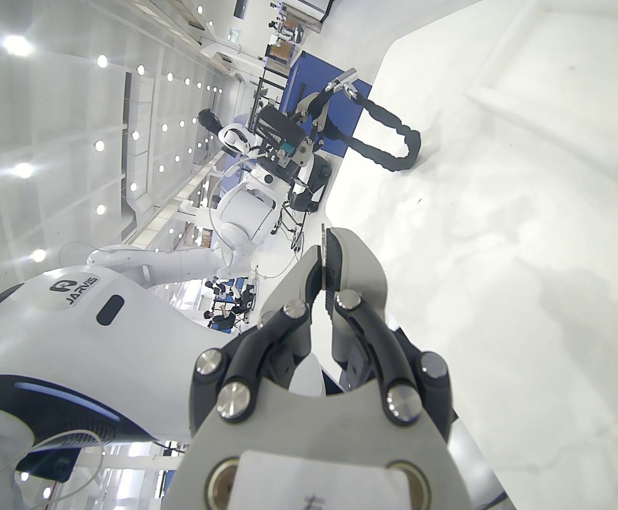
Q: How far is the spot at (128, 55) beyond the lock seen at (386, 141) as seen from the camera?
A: About 3.13 m
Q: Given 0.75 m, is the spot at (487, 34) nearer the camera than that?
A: Yes
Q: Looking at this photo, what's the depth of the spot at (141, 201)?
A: About 5.08 m
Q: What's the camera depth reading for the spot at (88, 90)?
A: About 3.18 m
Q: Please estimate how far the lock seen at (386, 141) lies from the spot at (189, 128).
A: About 7.38 m
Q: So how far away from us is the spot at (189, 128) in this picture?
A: About 6.31 m
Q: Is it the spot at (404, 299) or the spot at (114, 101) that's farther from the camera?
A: The spot at (114, 101)
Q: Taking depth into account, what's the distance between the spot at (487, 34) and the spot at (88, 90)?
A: About 5.09 m
